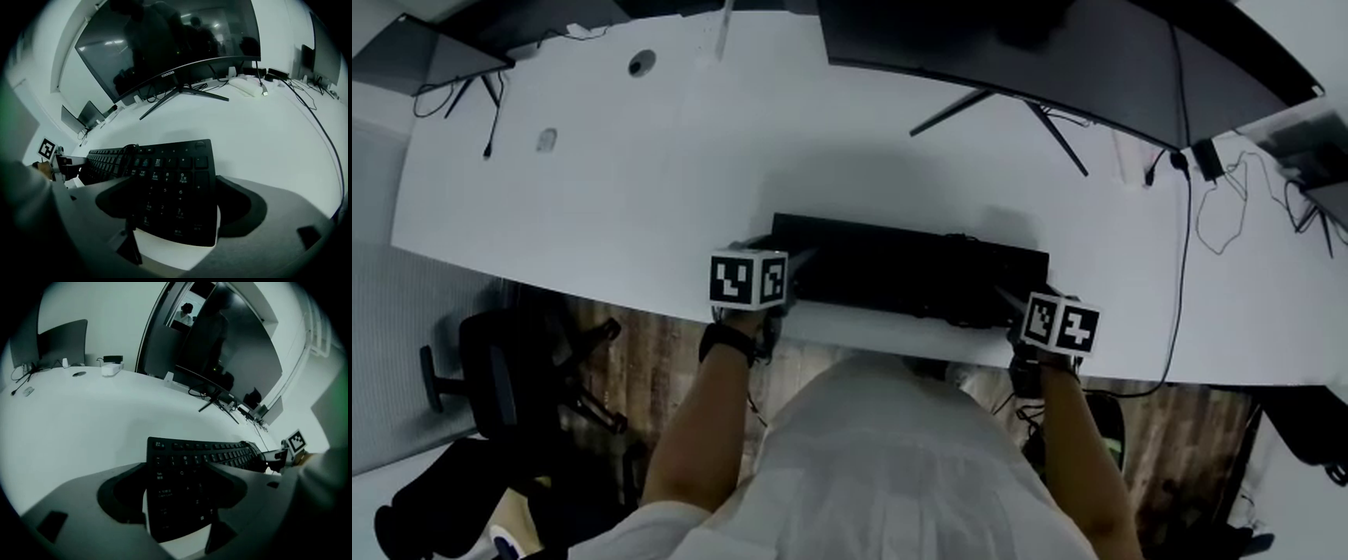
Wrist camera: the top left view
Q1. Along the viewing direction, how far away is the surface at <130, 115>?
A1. 0.405 meters.

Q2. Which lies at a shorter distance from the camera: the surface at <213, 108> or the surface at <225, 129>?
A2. The surface at <225, 129>.

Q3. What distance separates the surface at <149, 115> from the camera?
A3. 0.311 meters.

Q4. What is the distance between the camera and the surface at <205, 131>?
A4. 0.171 meters.

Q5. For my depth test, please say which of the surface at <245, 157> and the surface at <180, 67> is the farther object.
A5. The surface at <180, 67>.

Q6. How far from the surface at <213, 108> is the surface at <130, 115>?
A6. 0.397 meters.

